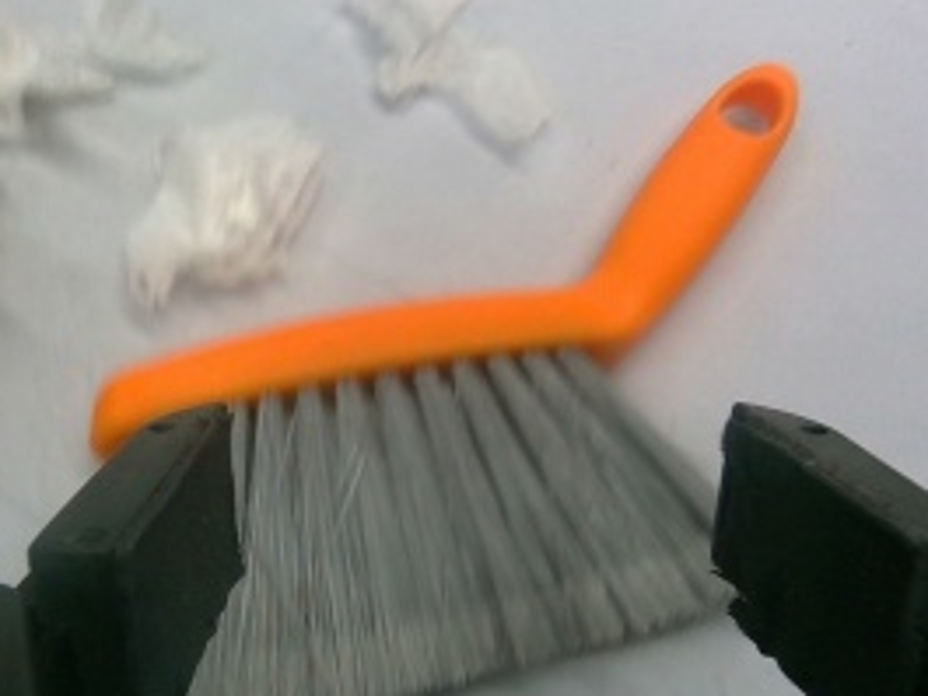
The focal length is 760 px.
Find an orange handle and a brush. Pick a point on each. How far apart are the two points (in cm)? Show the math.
Orange handle: pixel (593, 316), depth ≈ 16.7 cm
Brush: pixel (474, 508), depth ≈ 15.0 cm
Offset in the image plane ≈ 4.9 cm
Depth offset = 16.7 − 15.0 = 1.7 cm
Total distance = √(offset in the image plane² + depth offset²) = √(4.9² + 1.7²) = 5.2 cm
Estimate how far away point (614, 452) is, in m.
0.155
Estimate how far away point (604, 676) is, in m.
0.147
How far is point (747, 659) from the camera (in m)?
0.149
